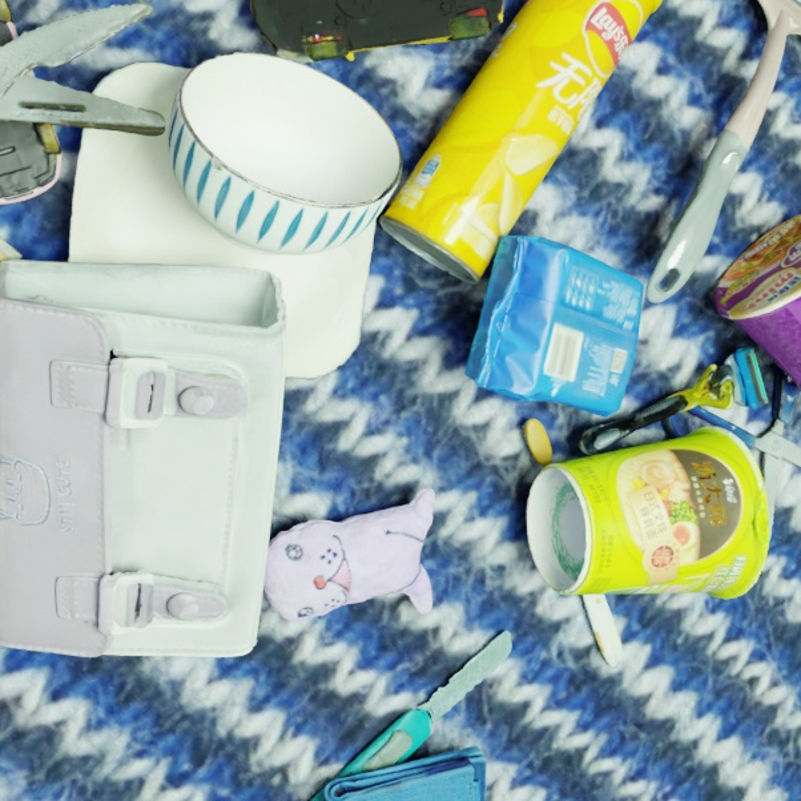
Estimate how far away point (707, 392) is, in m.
0.799
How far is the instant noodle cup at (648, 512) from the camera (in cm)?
76.4
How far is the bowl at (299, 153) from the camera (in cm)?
62.9
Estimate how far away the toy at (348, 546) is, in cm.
73.0
